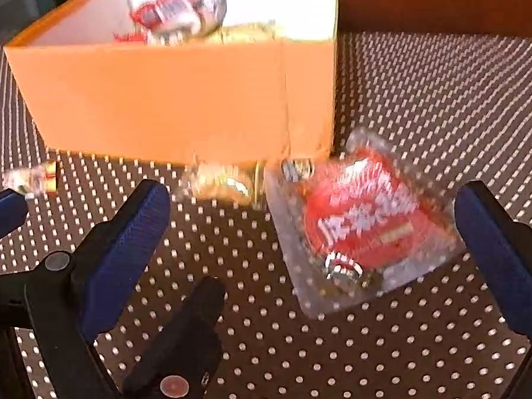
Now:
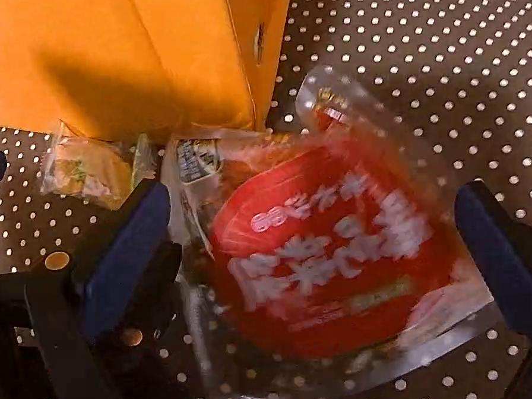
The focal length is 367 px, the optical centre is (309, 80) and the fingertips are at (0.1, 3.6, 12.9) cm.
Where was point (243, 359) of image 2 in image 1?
[332, 272]
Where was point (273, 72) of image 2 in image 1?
[332, 129]
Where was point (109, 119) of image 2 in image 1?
[235, 150]
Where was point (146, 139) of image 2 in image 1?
[262, 161]
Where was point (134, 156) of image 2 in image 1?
[252, 174]
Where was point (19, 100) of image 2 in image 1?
[147, 137]
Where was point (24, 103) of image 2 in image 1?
[150, 139]
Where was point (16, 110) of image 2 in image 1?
[141, 144]
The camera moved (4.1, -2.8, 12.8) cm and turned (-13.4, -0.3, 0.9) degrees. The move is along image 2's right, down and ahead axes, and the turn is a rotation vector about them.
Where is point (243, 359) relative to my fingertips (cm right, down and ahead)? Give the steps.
Same point in image 1: (332, 272)
Lens distortion: too large to triangulate
Depth ~ 10.4 cm
Right of the camera ~ -2.4 cm
Down from the camera ~ 10.2 cm
From the fingertips = (right, down, depth) - fingertips = (-2.4, 10.2, 10.4) - (0.1, 3.6, 12.9) = (-2.5, 6.6, -2.5) cm
Between the fingers? no
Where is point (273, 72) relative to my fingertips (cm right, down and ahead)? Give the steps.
Same point in image 1: (332, 129)
Lens distortion: small
Corrected for the turn = (332, 129) rotated by (13.4, 0.3, -0.9) degrees = (334, 42)
Shift in x = 334 - 273 = 61 px
Pixels from centre = 334 - 309 = 25 px
Depth = (focal length * move right - pixels from centre * move ahead) / shift = (367 * 4.1 - 25 * 12.8) / 61 = (1504.7 - 320) / 61 = 1184.7 / 61 = 19.4 cm
Right of the camera = (x - centre x) * depth / focal length = (273 - 309) * 19.4 / 367 = -1.9 cm
Down from the camera = (y - centre y) * depth / focal length = (72 - 80) * 19.4 / 367 = -0.4 cm
From the fingertips = (right, down, depth) - fingertips = (-1.9, -0.4, 19.4) - (0.1, 3.6, 12.9) = (-2.0, -4.0, 6.5) cm
Between the fingers? no
